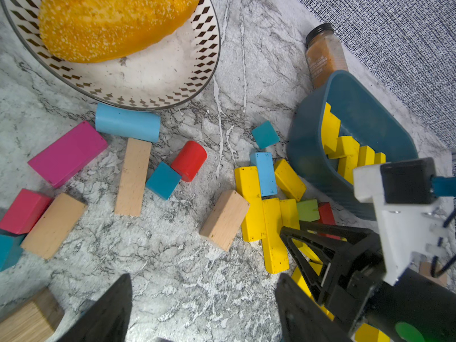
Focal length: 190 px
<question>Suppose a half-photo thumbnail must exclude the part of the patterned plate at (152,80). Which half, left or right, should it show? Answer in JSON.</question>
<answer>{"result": "right"}</answer>
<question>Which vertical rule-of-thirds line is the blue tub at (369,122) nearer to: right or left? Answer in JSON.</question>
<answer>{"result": "right"}</answer>
